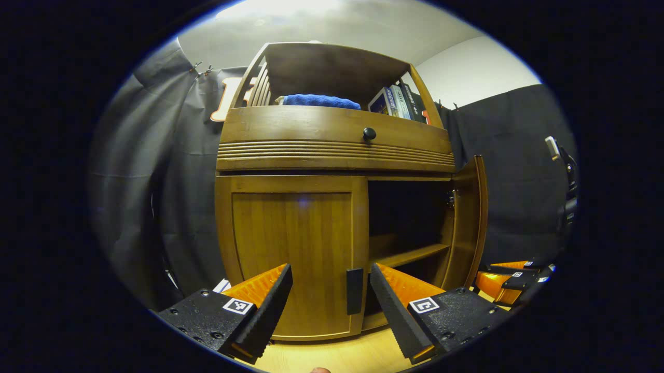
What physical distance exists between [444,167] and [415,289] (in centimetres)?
36.6

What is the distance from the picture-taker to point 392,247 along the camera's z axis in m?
0.410

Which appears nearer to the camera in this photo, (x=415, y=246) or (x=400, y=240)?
(x=415, y=246)

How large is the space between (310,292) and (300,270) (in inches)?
2.73

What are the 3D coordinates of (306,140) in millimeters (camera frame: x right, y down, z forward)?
(-44, -97, 278)

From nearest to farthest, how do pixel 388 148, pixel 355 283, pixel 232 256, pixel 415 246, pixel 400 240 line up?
1. pixel 232 256
2. pixel 355 283
3. pixel 388 148
4. pixel 415 246
5. pixel 400 240

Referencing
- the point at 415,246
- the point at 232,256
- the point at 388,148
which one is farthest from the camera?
the point at 415,246

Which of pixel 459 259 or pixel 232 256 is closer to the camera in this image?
pixel 232 256

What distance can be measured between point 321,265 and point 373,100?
72.4cm

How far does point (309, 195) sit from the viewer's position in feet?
0.895

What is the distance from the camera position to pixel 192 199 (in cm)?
48.5

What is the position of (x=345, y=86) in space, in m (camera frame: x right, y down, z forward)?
(0.066, -0.556, 0.652)

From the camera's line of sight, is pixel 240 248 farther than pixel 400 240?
No

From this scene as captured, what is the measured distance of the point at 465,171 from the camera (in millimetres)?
304

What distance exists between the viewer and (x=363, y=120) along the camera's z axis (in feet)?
1.039

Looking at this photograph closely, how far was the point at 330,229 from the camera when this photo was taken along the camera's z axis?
281mm

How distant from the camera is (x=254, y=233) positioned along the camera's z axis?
24.5 centimetres

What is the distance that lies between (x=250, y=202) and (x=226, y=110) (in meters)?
0.649

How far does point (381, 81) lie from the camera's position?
587 millimetres

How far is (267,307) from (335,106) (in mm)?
395

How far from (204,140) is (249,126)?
50.6 centimetres

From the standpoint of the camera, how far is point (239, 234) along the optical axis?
23.7 cm

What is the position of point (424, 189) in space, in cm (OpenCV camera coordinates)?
(28.6, 0.3, 45.9)
